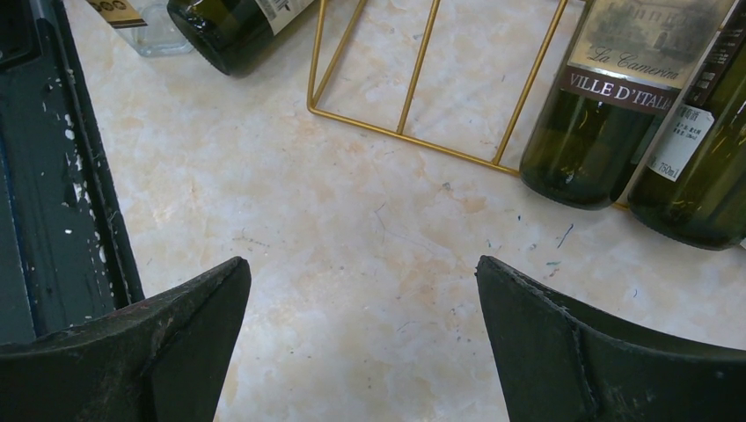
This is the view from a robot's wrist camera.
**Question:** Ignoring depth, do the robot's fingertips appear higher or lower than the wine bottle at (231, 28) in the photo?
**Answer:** lower

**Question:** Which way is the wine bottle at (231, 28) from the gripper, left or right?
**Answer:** left

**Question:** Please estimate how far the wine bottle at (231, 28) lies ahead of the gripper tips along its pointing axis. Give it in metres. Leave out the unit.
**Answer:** 0.241

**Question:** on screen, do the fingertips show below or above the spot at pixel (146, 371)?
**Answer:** above

